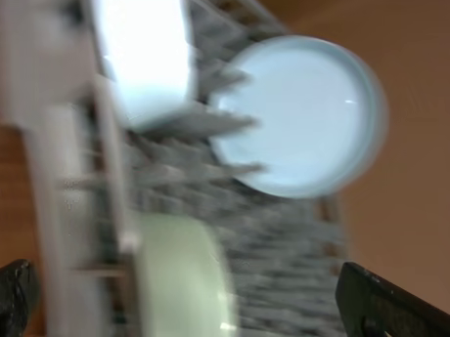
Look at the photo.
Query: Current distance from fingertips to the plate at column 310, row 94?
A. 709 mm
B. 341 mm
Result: B. 341 mm
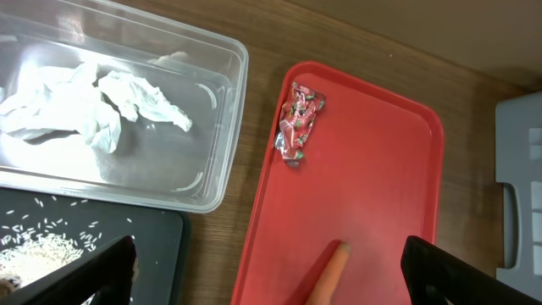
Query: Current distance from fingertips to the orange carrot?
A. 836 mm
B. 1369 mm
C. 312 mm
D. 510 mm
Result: C. 312 mm
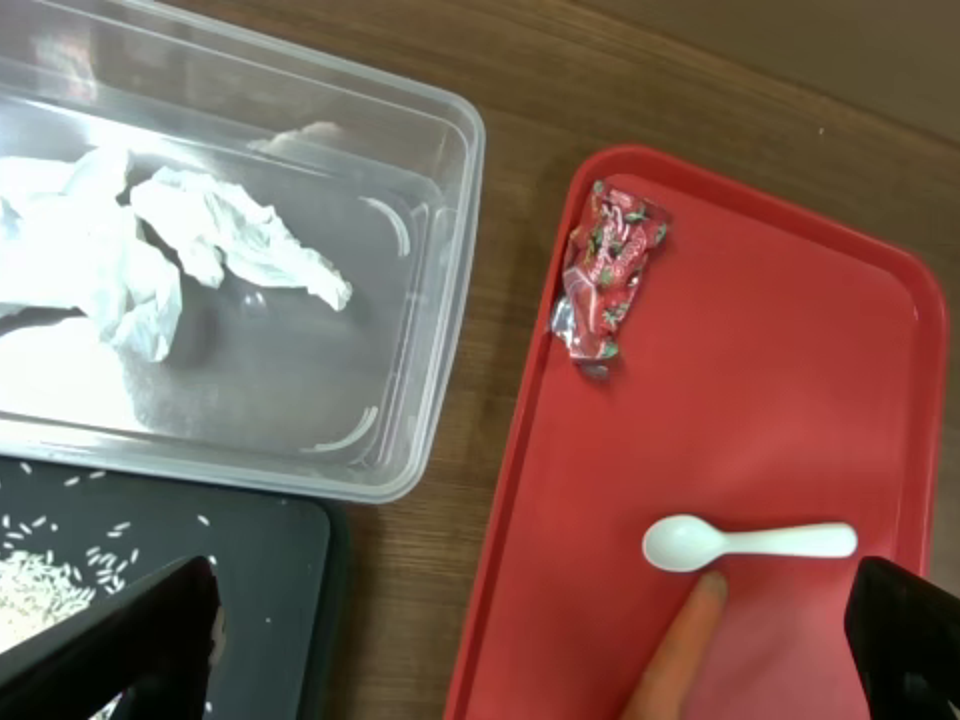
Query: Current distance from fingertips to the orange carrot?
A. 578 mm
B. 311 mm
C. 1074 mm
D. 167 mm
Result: B. 311 mm
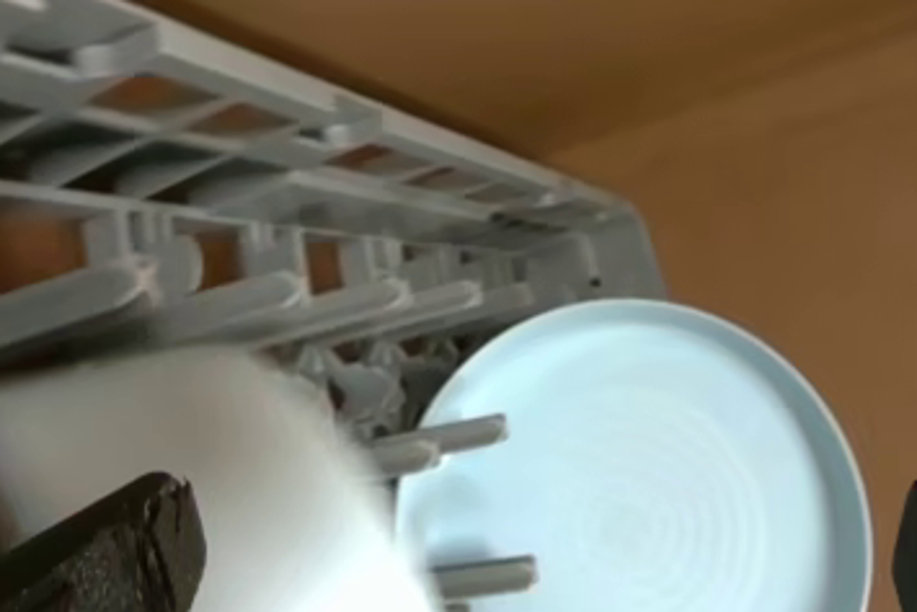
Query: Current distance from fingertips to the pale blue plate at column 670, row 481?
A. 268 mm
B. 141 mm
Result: A. 268 mm
